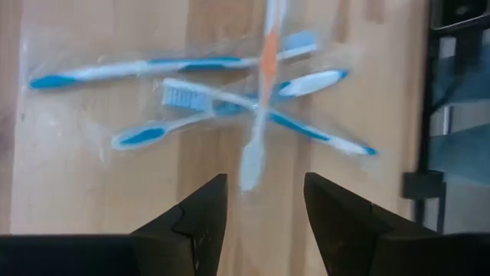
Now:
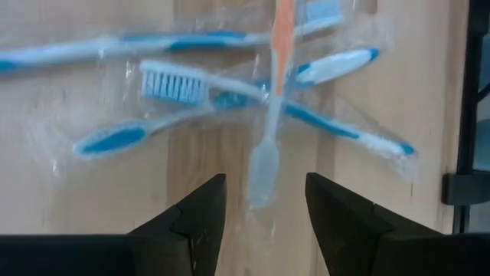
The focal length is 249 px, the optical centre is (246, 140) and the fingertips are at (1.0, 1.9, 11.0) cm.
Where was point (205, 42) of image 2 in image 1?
[209, 65]
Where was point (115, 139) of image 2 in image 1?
[142, 135]
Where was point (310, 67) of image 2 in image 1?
[290, 84]
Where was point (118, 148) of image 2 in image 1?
[144, 142]
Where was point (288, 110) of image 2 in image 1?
[271, 117]
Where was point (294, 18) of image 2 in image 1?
[279, 46]
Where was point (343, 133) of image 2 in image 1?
[316, 136]
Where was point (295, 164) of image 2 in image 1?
[278, 160]
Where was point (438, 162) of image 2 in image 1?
[398, 163]
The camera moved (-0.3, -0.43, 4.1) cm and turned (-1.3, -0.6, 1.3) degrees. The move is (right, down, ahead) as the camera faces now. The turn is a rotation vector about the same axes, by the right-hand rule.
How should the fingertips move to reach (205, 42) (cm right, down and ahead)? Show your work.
Same point in image 1: (209, 65)
Lens distortion: small
Without the rotation = (209, 65) rotated by (1.3, 0.6, -1.3) degrees = (210, 60)
Shift in y = 60 - 42 = 18 px
Pixels from centre = 60 - 140 = -80 px
Depth = (focal length * move down - pixels from centre * move ahead) / shift = (249 * (-0.43) - (-80) * 4.1) / 18 = (-107.07 - (-328)) / 18 = 220.93 / 18 = 12.3 cm
Right of the camera = (x - centre x) * depth / focal length = (205 - 246) * 12.3 / 249 = -2.0 cm
Down from the camera = (y - centre y) * depth / focal length = (42 - 140) * 12.3 / 249 = -4.8 cm
Offset = (right, down, depth) - fingertips = (-2.0, -4.8, 12.3) - (1.0, 1.9, 11.0) = (-3.0, -6.7, 1.3) cm
Would closing now pinch that exact spot? no
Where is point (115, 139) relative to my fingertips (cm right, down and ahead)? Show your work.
Same point in image 1: (142, 135)
Lens distortion: small
Without the rotation = (142, 135) rotated by (1.3, 0.6, -1.3) degrees = (145, 132)
Shift in x = 145 - 115 = 30 px
Pixels from centre = 145 - 246 = -101 px
Depth = (focal length * move right - pixels from centre * move ahead) / shift = (249 * (-0.3) - (-101) * 4.1) / 30 = (-74.7 - (-414.1)) / 30 = 339.4 / 30 = 11.3 cm
Right of the camera = (x - centre x) * depth / focal length = (115 - 246) * 11.3 / 249 = -5.9 cm
Down from the camera = (y - centre y) * depth / focal length = (139 - 140) * 11.3 / 249 = 0.0 cm
Offset = (right, down, depth) - fingertips = (-5.9, 0.0, 11.3) - (1.0, 1.9, 11.0) = (-6.9, -1.9, 0.3) cm
Would closing now pinch that exact spot? no
